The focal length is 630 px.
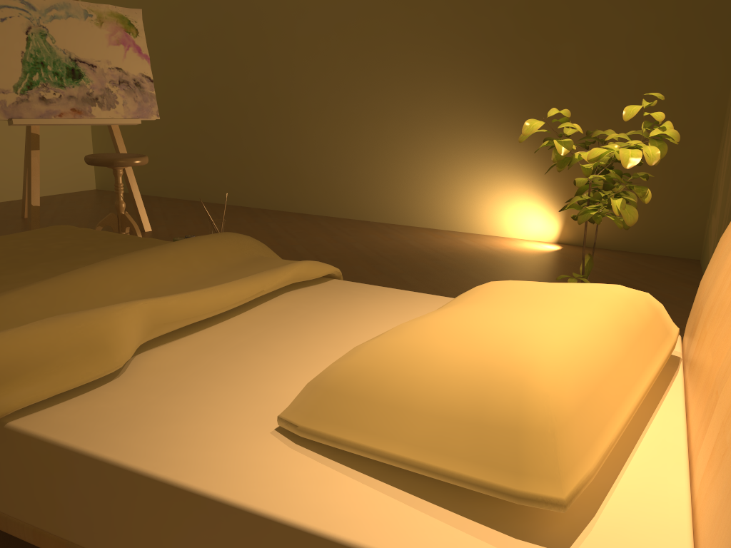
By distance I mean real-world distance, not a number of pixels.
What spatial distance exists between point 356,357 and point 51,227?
1692mm

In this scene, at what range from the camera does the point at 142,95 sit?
420 centimetres

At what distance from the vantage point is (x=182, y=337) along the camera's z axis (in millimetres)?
1399

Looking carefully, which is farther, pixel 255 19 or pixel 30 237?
pixel 255 19

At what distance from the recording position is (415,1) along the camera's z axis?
440 centimetres

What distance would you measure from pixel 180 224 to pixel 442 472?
4.05 meters

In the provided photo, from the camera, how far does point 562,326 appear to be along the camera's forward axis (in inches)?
39.9

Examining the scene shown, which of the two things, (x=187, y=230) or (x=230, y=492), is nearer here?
(x=230, y=492)

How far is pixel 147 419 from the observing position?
1.04 metres

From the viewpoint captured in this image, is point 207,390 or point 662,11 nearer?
point 207,390

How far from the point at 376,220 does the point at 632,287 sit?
2.11 meters

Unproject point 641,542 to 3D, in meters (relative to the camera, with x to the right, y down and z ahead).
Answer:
(0.34, 0.33, 0.79)

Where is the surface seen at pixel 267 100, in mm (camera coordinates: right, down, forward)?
(-787, -1389, 5079)

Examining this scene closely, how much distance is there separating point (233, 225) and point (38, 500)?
3.66 meters

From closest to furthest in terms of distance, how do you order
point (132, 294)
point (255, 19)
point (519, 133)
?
1. point (132, 294)
2. point (519, 133)
3. point (255, 19)

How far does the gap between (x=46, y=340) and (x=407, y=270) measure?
8.50ft

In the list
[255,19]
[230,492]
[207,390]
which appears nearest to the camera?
[230,492]

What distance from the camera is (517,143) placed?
4330 mm

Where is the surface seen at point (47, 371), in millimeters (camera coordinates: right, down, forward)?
(-540, 166, 1076)

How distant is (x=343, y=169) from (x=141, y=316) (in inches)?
150

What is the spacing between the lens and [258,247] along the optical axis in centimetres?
206

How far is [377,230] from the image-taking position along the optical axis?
181 inches

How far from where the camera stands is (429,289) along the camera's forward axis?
3.19m
